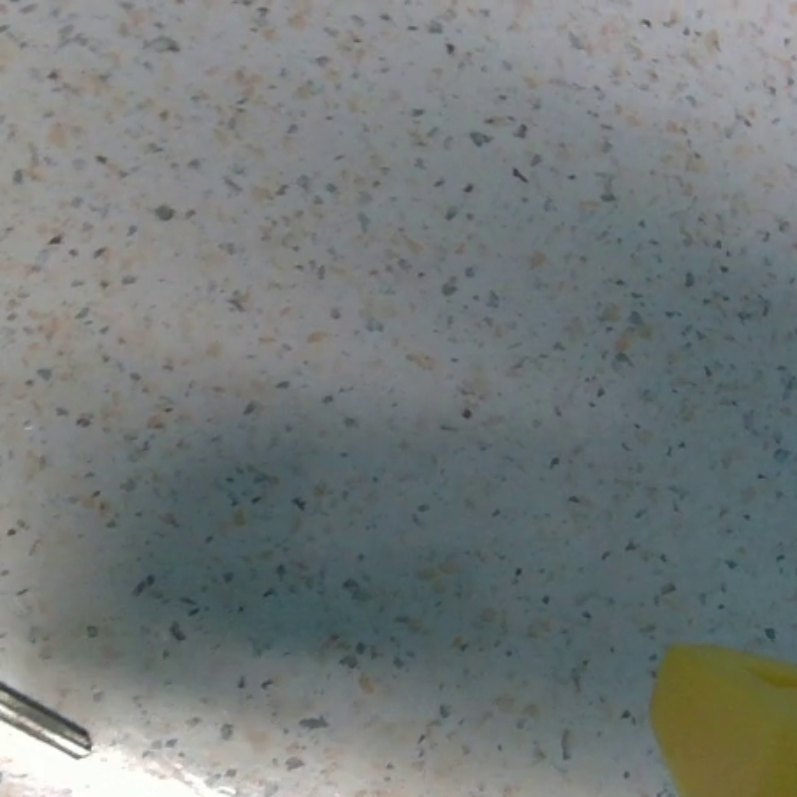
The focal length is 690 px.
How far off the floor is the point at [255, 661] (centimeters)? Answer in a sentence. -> The point at [255, 661] is 0.0 cm above the floor.
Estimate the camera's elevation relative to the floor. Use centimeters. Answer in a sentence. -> The camera is 14.3 cm above the floor.
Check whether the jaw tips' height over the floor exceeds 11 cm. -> No
